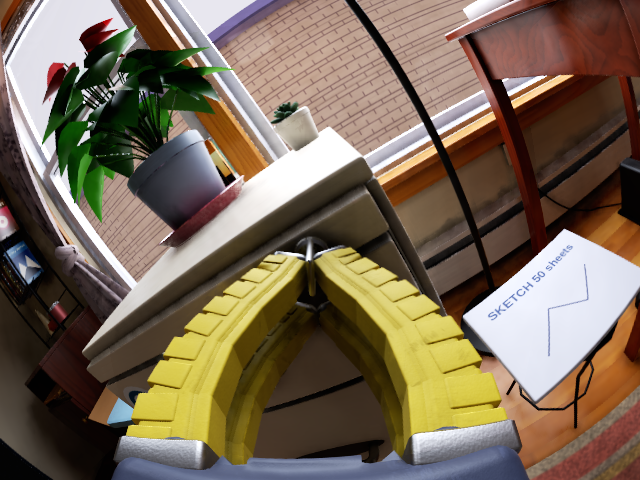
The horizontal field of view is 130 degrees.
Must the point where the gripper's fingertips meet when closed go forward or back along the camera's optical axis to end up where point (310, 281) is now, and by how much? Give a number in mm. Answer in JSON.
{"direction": "back", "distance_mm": 19}

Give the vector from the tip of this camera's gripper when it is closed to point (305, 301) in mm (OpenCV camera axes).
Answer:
(-6, 11, 20)

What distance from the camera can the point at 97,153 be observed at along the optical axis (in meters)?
0.353

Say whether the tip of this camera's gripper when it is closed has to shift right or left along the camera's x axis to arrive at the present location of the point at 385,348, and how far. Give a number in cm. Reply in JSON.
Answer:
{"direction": "right", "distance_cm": 2.3}

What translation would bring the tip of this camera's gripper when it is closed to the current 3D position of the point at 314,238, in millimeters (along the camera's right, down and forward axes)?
(0, -26, 0)

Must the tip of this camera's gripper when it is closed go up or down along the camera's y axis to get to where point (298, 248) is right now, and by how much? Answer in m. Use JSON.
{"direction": "up", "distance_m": 0.021}

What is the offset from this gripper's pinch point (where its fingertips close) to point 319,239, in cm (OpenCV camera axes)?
(0.3, -2.6, 0.1)

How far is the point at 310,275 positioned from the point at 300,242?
26 mm

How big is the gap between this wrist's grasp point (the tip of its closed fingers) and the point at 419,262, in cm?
7.3

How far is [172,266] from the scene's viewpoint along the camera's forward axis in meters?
0.240

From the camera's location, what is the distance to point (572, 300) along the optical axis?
0.288 metres

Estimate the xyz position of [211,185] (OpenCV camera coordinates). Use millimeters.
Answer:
(-150, -75, 365)

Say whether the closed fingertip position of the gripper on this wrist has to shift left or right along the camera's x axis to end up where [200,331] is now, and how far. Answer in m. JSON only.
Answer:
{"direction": "left", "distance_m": 0.038}

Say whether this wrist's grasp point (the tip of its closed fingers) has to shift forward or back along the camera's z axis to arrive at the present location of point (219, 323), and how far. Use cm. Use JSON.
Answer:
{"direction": "back", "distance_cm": 5.5}

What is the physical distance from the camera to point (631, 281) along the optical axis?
8.77 inches

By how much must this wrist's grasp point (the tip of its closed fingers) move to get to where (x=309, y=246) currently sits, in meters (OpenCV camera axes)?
(-0.002, -0.023, -0.011)

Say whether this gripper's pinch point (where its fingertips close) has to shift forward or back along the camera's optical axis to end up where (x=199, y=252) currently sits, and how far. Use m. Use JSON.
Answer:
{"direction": "forward", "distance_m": 0.056}

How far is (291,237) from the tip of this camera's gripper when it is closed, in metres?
0.030
